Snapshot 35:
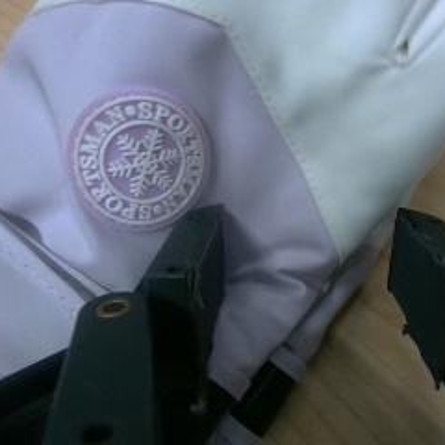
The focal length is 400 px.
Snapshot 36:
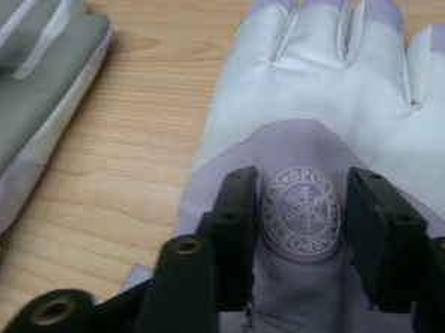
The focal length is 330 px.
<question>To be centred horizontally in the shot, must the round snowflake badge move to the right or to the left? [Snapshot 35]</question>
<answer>Right</answer>
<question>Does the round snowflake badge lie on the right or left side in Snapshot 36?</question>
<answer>Right</answer>
